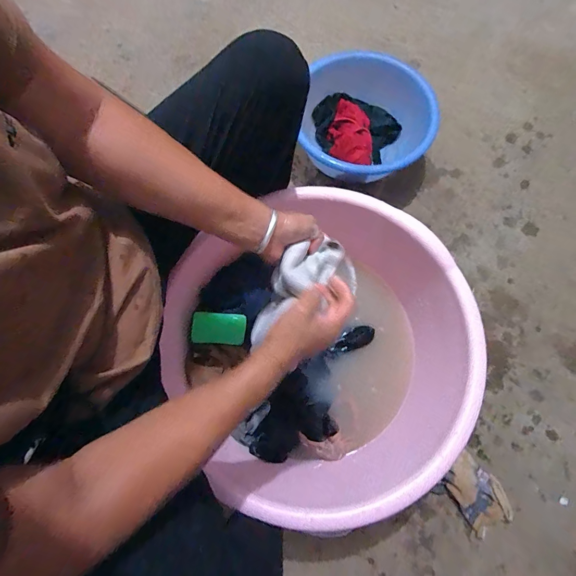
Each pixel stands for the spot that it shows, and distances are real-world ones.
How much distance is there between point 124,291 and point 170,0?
1.164 metres

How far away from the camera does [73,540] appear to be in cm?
22.6

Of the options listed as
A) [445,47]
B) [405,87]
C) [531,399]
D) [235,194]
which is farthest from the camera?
[445,47]

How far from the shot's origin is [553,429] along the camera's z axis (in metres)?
0.707

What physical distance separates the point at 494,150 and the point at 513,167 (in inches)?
2.77

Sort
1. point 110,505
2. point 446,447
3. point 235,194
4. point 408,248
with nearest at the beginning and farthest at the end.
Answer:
1. point 110,505
2. point 235,194
3. point 446,447
4. point 408,248

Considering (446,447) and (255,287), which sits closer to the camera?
(446,447)

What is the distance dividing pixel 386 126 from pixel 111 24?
0.907 metres

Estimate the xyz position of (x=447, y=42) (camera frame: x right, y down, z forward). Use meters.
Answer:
(0.490, -0.755, 1.010)

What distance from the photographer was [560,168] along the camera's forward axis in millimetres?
902

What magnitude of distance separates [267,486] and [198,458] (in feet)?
0.944

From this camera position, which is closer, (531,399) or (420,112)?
(531,399)

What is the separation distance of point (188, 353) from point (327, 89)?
748 mm

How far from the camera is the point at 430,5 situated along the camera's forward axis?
106.2cm

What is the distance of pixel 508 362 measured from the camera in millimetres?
753

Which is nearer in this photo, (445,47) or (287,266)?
(287,266)

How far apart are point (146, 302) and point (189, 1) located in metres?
1.133

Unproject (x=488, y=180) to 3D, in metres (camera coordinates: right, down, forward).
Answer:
(0.544, -0.291, 0.888)

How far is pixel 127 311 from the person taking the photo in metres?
0.360

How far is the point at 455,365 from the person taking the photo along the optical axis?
63.4cm

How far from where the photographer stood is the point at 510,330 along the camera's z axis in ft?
2.544

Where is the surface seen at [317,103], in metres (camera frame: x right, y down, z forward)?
(0.079, -0.485, 0.863)

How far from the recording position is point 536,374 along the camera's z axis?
747 millimetres
